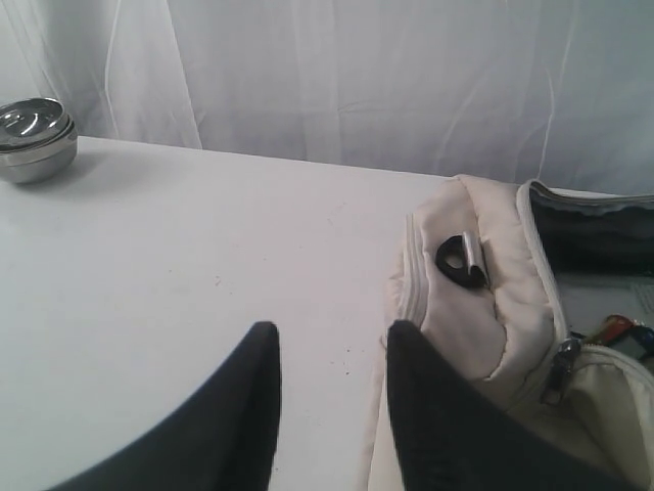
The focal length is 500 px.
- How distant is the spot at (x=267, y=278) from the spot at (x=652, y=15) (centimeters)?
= 57.1
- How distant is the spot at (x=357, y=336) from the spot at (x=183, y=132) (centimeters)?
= 56.3
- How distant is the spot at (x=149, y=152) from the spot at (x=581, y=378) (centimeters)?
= 72.0
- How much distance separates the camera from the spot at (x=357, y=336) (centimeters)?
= 49.4
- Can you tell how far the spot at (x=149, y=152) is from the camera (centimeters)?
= 81.9
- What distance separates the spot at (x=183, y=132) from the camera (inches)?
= 35.3
